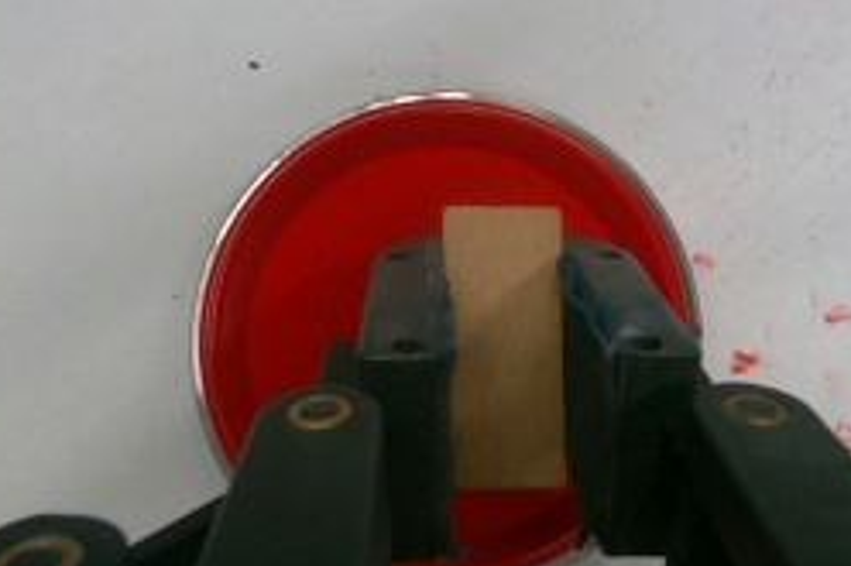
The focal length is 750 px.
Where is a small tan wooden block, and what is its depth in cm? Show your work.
Position in the image: (502, 238)
Edges: (502, 206), (506, 484)
Span in pixels = sqrt((506 - 502)**2 + (484 - 206)**2) = 278 px
Physical span ~ 3.8 cm
Distance = focal length * physical span / span in pixels = 750 * 3.8 / 278 = 10.3 cm
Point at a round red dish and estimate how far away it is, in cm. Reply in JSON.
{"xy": [427, 152], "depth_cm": 12.0}
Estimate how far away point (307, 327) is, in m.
0.12
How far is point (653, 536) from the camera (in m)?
0.09
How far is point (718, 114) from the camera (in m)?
0.13
